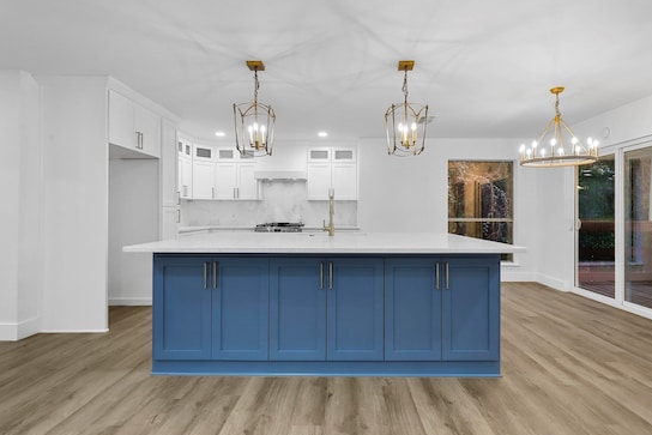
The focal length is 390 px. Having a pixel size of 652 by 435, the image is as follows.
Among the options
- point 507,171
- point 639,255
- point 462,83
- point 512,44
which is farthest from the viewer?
point 507,171

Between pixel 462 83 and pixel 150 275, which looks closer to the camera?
pixel 462 83

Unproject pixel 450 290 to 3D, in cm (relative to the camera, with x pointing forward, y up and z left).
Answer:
(282, -53, -90)

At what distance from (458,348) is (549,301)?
2994mm

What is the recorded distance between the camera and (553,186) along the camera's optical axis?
600cm

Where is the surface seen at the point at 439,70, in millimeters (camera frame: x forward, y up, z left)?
(3434, 1315, -1014)

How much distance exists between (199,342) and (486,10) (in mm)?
2968

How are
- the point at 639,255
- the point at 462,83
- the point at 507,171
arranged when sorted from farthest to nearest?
the point at 507,171 > the point at 639,255 > the point at 462,83

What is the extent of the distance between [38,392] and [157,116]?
323cm

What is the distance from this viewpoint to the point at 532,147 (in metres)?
3.65

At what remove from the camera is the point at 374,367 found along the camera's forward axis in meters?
2.85

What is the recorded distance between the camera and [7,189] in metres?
3.74

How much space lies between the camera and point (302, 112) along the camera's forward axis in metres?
4.95

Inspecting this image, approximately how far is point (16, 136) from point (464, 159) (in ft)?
19.4

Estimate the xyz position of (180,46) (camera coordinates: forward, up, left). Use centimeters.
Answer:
(307, 133, 112)

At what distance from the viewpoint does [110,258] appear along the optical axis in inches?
203

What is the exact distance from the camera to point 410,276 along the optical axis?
2.84 m

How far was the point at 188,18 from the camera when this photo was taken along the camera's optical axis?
264 centimetres

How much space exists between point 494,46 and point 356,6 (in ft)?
3.97

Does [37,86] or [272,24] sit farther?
[37,86]

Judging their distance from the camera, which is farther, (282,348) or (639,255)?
(639,255)

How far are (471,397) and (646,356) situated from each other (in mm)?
1792

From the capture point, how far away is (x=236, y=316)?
2.89 meters
